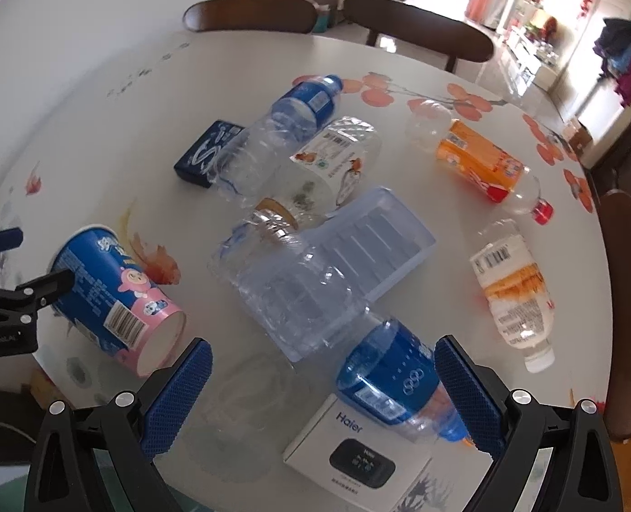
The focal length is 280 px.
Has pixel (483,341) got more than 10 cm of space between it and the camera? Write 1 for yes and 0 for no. 1
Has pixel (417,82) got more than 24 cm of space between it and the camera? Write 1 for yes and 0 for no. 1
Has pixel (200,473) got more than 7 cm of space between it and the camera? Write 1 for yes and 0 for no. 1
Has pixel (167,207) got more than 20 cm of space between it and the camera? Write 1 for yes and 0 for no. 1
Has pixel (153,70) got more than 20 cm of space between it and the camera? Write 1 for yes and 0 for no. 1
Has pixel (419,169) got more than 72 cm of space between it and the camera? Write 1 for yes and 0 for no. 0
